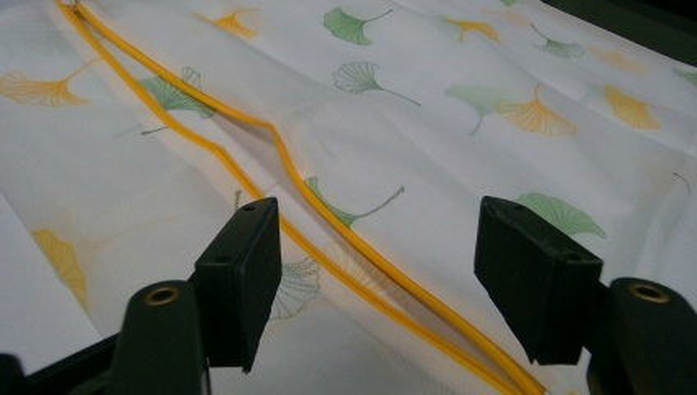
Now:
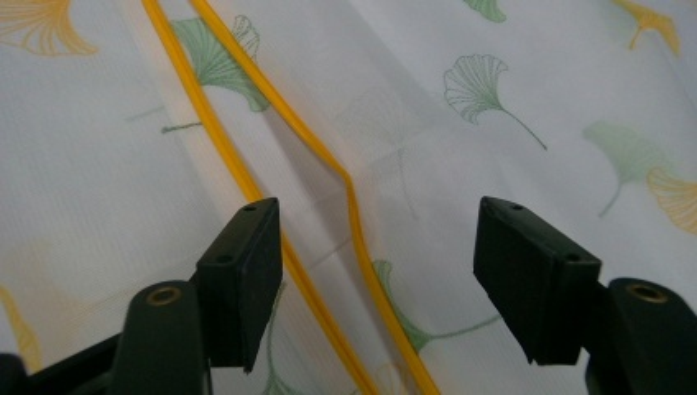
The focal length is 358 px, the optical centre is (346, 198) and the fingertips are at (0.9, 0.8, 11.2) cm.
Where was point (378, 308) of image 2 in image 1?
[315, 207]
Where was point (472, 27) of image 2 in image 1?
[349, 50]
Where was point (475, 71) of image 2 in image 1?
[356, 70]
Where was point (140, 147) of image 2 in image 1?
[127, 146]
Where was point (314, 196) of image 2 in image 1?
[258, 158]
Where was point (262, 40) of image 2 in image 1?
[202, 77]
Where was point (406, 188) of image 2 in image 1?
[321, 139]
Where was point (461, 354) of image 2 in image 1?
[381, 223]
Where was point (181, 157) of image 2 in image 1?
[157, 147]
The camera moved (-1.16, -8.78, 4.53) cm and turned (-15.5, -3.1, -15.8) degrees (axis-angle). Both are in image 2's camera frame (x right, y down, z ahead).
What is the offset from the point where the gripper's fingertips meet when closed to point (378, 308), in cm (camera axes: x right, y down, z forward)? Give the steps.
Same point in image 1: (315, 207)
Lens distortion: small
Corrected for the turn = (315, 207) rotated by (15.5, 3.1, 15.8) degrees = (346, 103)
Disparity in y = 103 - 308 = -205 px
Pixels from centre = 103 - 198 = -95 px
Depth = (focal length * move down - pixels from centre * move ahead) / disparity = (358 * (-8.78) - (-95) * 4.53) / (-205) = (-3143.24 - (-430.35)) / (-205) = -2712.89 / (-205) = 13.2 cm
Right of the camera = (x - centre x) * depth / focal length = (378 - 346) * 13.2 / 358 = 1.2 cm
Down from the camera = (y - centre y) * depth / focal length = (308 - 198) * 13.2 / 358 = 4.1 cm
From the fingertips = (right, down, depth) - fingertips = (1.2, 4.1, 13.2) - (0.9, 0.8, 11.2) = (0.3, 3.3, 2.0) cm
Would closing now pinch that exact spot? no
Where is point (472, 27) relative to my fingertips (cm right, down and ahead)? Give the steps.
Same point in image 1: (349, 50)
Lens distortion: small
Corrected for the turn = (349, 50) rotated by (15.5, 3.1, 15.8) degrees = (433, -70)
Disparity in y = -70 - 27 = -97 px
Pixels from centre = -70 - 198 = -268 px
Depth = (focal length * move down - pixels from centre * move ahead) / disparity = (358 * (-8.78) - (-268) * 4.53) / (-97) = (-3143.24 - (-1214.04)) / (-97) = -1929.2 / (-97) = 19.9 cm
Right of the camera = (x - centre x) * depth / focal length = (472 - 346) * 19.9 / 358 = 7.0 cm
Down from the camera = (y - centre y) * depth / focal length = (27 - 198) * 19.9 / 358 = -9.5 cm
From the fingertips = (right, down, depth) - fingertips = (7.0, -9.5, 19.9) - (0.9, 0.8, 11.2) = (6.1, -10.3, 8.7) cm
Would closing now pinch that exact spot? no
